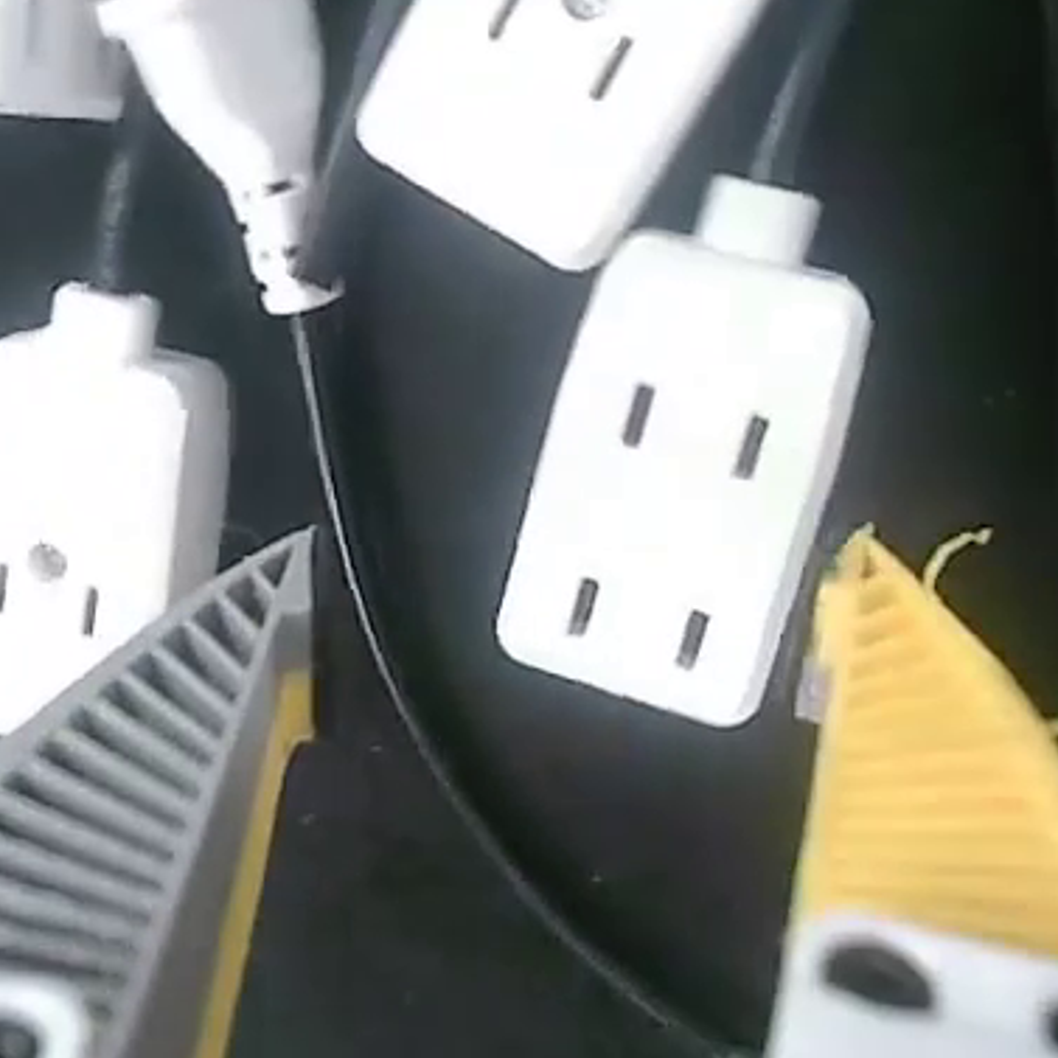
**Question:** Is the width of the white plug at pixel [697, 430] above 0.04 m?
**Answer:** Nope.

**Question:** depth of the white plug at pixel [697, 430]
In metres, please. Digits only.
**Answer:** 0.131

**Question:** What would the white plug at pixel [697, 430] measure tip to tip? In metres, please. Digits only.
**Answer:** 0.056

